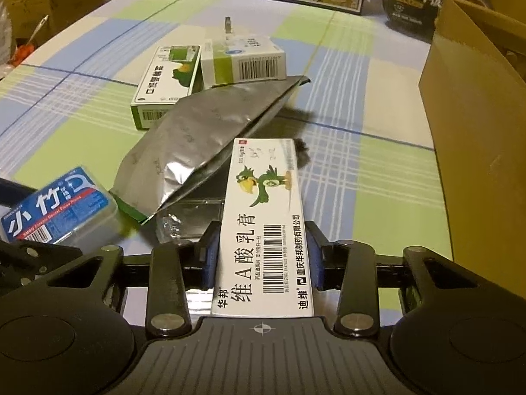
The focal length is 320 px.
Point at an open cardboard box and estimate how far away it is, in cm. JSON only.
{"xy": [522, 154], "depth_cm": 13.8}
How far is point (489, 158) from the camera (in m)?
0.177
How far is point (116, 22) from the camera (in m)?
0.473
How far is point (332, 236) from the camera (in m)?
0.219
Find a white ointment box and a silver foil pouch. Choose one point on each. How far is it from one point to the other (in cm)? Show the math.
White ointment box: pixel (263, 223), depth ≈ 13.4 cm
Silver foil pouch: pixel (198, 154), depth ≈ 20.1 cm
Difference in the image plane ≈ 4.9 cm
Depth difference = 20.1 - 13.4 = 6.7 cm
Distance = sqrt(difference in the image plane^2 + depth difference^2) = sqrt(4.9^2 + 6.7^2) = 8.3 cm
